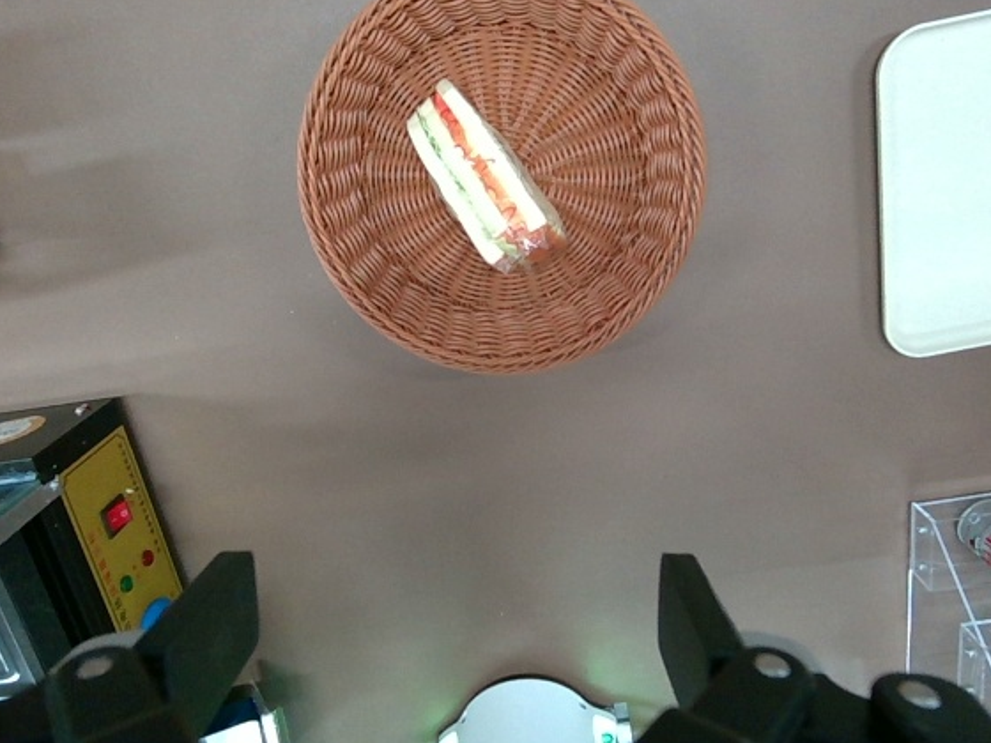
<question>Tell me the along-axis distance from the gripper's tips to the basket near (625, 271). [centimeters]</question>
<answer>Approximately 38.6 cm.</answer>
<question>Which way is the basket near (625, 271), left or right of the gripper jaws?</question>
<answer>Right.</answer>
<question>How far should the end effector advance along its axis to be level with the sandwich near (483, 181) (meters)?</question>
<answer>Approximately 0.306 m.</answer>
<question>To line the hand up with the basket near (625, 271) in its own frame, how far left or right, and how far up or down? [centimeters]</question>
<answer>Right: 10.1 cm / up: 4.5 cm.</answer>
